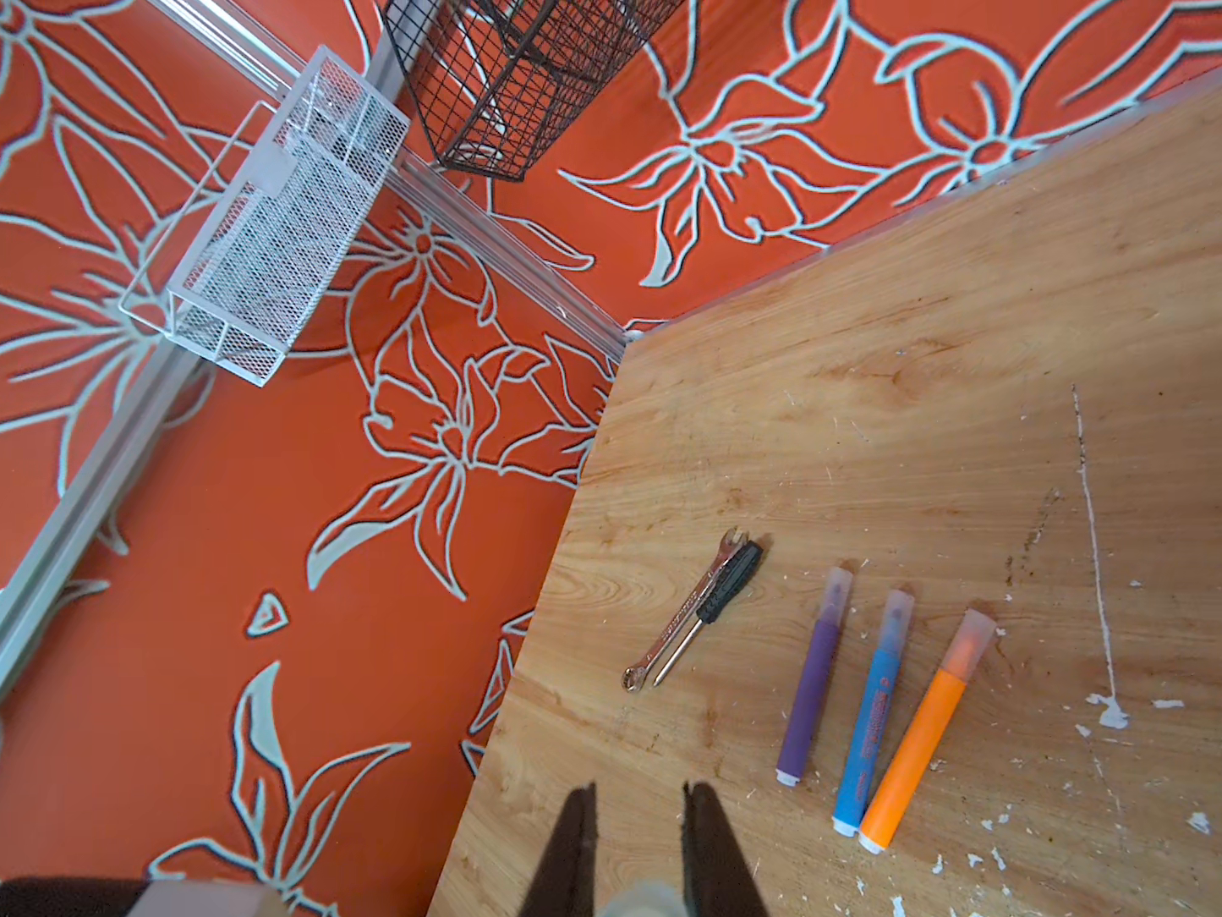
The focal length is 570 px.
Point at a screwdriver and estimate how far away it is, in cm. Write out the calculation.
Location: (742, 564)
Opposite edges: (652, 682), (759, 545)
Size in pixels = sqrt((759 - 652)**2 + (682 - 545)**2) = 174 px
True size ~ 14.6 cm
Depth = focal length * true size / size in pixels = 570 * 14.6 / 174 = 47.8 cm
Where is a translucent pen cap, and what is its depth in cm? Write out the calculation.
Location: (900, 603)
Opposite edges: (888, 652), (903, 592)
Size in pixels = sqrt((903 - 888)**2 + (652 - 592)**2) = 62 px
True size ~ 3.6 cm
Depth = focal length * true size / size in pixels = 570 * 3.6 / 62 = 33.1 cm
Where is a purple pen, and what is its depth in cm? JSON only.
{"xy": [826, 631], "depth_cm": 37.9}
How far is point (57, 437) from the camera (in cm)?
48.8
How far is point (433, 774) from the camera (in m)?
0.66
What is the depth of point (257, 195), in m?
0.45
